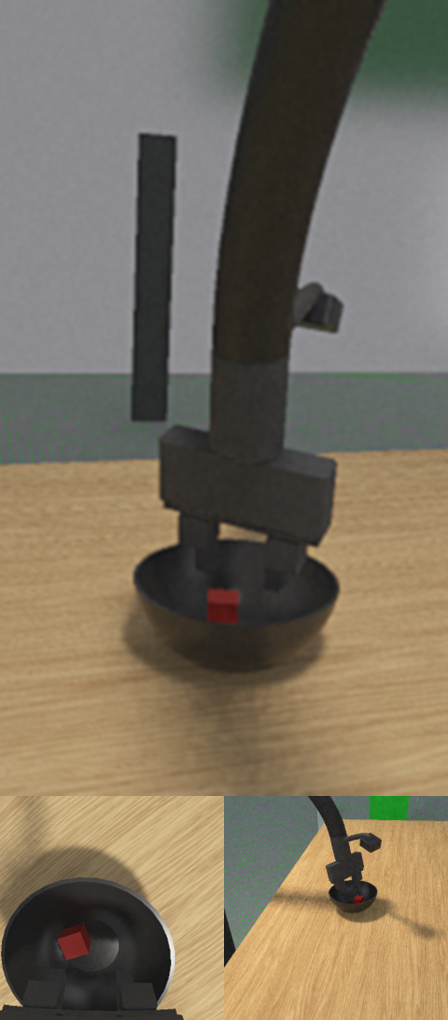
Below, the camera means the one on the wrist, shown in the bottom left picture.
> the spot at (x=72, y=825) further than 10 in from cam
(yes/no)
No
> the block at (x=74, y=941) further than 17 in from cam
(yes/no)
No
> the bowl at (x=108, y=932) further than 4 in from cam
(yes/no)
Yes
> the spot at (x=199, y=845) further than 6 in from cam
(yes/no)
Yes
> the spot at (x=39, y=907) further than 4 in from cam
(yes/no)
Yes
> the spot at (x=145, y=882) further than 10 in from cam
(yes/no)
No
